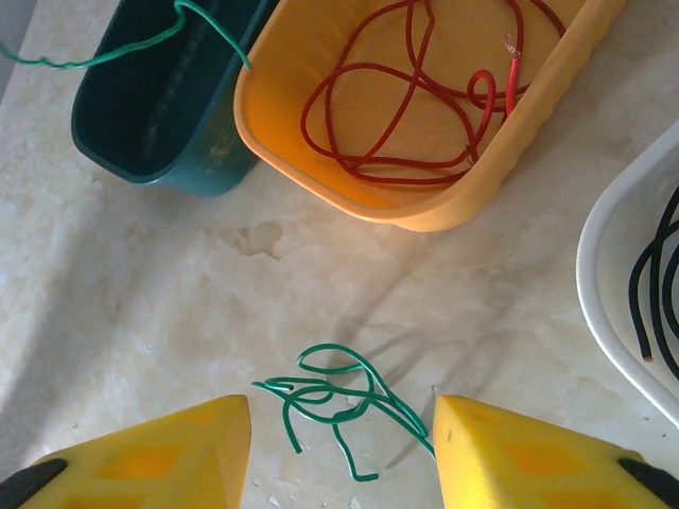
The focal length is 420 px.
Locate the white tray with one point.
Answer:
[605,265]

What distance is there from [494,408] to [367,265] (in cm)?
17.4

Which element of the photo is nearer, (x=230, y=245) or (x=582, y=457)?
(x=582, y=457)

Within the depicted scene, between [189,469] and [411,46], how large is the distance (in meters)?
0.268

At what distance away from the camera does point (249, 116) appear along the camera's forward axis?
0.243 meters

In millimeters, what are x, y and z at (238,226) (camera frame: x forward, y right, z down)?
(311, -75, -24)

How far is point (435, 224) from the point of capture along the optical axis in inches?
8.35

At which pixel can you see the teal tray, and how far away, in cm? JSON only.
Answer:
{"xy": [138, 117], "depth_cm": 36.0}

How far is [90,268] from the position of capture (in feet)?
1.267

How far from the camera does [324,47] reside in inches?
10.71

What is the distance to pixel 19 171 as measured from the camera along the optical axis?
496 millimetres

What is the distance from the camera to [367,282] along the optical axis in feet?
0.826

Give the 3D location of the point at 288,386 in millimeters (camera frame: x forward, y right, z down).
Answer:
(259, -32, 79)

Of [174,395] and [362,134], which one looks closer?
[362,134]

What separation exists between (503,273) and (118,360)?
1.001 ft

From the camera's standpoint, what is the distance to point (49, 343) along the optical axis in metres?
0.392

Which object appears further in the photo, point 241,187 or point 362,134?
point 241,187

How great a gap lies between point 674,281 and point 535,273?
0.056m

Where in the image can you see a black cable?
(653, 286)

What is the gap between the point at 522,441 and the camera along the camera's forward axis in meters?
0.071

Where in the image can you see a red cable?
(410, 98)
